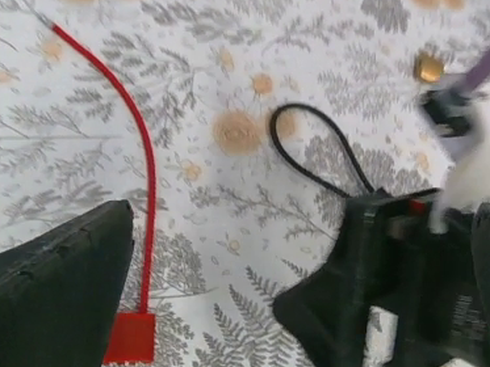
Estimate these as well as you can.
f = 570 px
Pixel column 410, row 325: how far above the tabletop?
18 cm
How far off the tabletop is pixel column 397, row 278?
18 cm
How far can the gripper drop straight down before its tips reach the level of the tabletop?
28 cm
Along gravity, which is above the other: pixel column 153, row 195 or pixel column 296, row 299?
Pixel column 296, row 299
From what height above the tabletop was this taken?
41 cm
